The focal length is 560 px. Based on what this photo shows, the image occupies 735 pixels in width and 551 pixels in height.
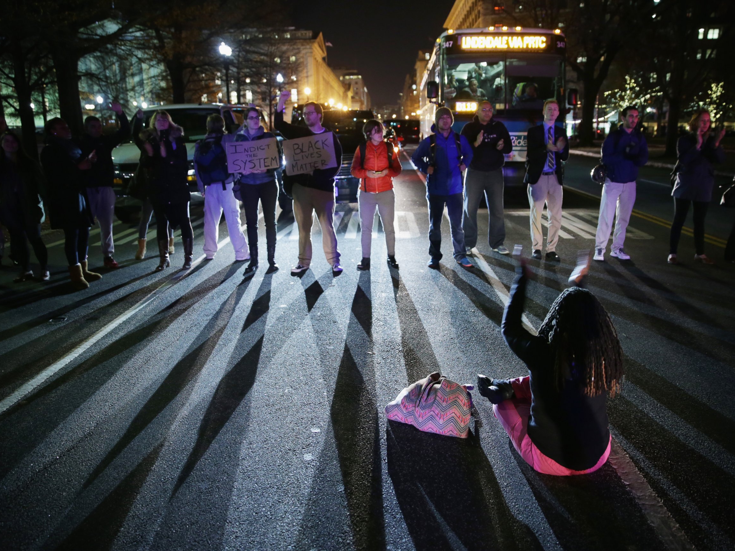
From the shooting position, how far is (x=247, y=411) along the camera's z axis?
12.7 ft

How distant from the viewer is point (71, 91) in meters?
15.4

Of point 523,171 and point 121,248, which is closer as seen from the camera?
point 121,248

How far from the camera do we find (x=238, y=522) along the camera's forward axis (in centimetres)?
277

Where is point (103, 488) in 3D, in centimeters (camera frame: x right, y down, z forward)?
(-144, 116, 308)

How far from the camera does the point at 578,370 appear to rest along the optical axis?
8.75 ft

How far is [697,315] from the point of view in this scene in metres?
5.55

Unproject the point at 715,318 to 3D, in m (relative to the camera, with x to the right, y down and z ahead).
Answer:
(3.51, 0.43, 5.49)

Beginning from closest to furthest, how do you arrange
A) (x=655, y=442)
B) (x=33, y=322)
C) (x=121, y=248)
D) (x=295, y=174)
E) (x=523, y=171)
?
(x=655, y=442), (x=33, y=322), (x=295, y=174), (x=121, y=248), (x=523, y=171)

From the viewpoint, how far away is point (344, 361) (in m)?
4.68

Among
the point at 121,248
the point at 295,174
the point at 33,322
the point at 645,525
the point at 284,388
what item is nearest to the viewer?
the point at 645,525

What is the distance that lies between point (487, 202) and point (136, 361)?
5.45 meters

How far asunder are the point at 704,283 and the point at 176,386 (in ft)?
19.9

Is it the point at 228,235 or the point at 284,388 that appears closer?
the point at 284,388

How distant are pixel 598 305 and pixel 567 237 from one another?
7.23 meters

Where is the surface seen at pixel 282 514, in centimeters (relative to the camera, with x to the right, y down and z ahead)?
(-43, 120, 282)

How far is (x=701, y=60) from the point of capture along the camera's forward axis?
33.7 m

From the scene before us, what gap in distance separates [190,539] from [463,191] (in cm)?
623

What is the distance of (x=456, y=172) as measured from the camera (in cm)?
746

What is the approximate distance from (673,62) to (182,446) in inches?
1503

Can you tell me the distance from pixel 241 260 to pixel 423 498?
230 inches

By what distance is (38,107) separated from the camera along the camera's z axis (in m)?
41.4

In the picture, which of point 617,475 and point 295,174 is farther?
point 295,174
